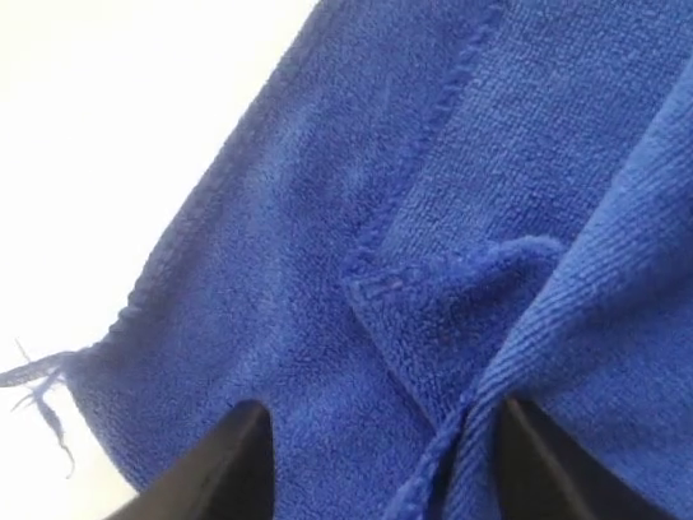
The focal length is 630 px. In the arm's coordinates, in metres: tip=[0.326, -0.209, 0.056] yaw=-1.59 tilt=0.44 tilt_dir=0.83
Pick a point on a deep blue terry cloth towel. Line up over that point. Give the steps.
Deep blue terry cloth towel: pixel (474, 203)
Spot straight below the gripper: (431, 396)
Gap right in the picture ≈ 0.009 m
Gap up in the picture ≈ 0.047 m
Picture right, in the arm's axes = (cos(yaw), sin(yaw)) = (cos(-1.59), sin(-1.59)) = (-0.019, -1.000)
Picture up, in the arm's axes = (-sin(yaw), cos(yaw)) = (1.000, -0.019)
Move = gap right × picture right + gap up × picture up = 0.009 × (-0.019, -1.000) + 0.047 × (1.000, -0.019) = (0.047, -0.010) m
Target = tip + move = (0.326, -0.209) + (0.047, -0.010) = (0.373, -0.219) m
Distance to move = √(0.047² + (-0.010)²) = 0.048 m
Lined up to begin with (within 0.02 m)? 0.048 ≥ 0.02, so no
